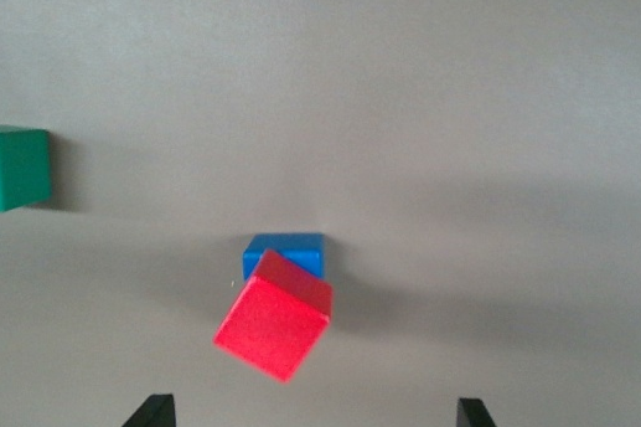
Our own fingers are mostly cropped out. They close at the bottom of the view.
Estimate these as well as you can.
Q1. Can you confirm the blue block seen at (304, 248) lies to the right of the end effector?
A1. No

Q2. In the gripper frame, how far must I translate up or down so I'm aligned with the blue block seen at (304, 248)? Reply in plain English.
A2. According to the wrist camera, the blue block seen at (304, 248) sits relative to the claw's center line at 3.4 cm up.

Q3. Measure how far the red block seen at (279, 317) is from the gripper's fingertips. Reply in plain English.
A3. From the end effector fingertips to the red block seen at (279, 317) it is 11.2 cm.

